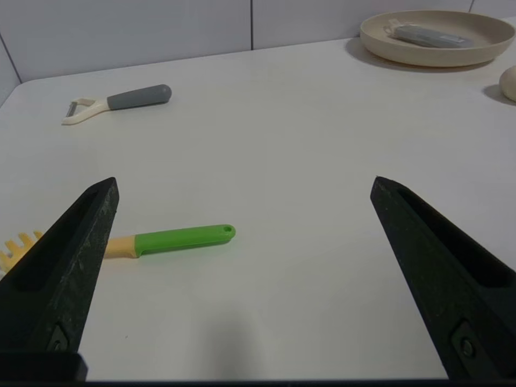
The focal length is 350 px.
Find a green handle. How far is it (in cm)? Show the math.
Pixel: (186, 238)
Opposite edges: (135, 245), (235, 230)
Size in the image = sqrt((235 - 135)^2 + (245 - 230)^2) = 101 px
Actual size: about 7.6 cm
Distance = focal length * actual size / size in the image = 350 * 7.6 / 101 = 26.3 cm
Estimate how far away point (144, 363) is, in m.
0.209
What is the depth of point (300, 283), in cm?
24.2
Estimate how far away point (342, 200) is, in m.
0.303
